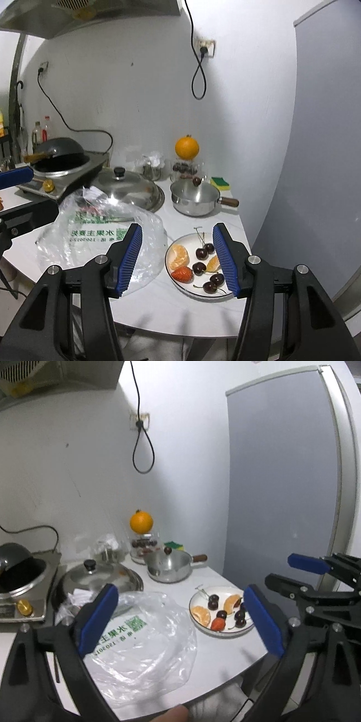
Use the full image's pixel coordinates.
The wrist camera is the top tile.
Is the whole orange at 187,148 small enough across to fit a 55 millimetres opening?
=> No.
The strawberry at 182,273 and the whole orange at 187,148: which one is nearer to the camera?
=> Weighing the strawberry at 182,273 against the whole orange at 187,148 for camera distance, the nearer is the strawberry.
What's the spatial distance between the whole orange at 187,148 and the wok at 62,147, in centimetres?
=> Taking depth into account, the whole orange at 187,148 and the wok at 62,147 are 54.4 centimetres apart.
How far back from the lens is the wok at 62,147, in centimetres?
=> In this image, the depth of the wok at 62,147 is roughly 62.2 centimetres.
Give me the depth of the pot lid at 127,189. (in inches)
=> The camera is separated from the pot lid at 127,189 by 21.4 inches.
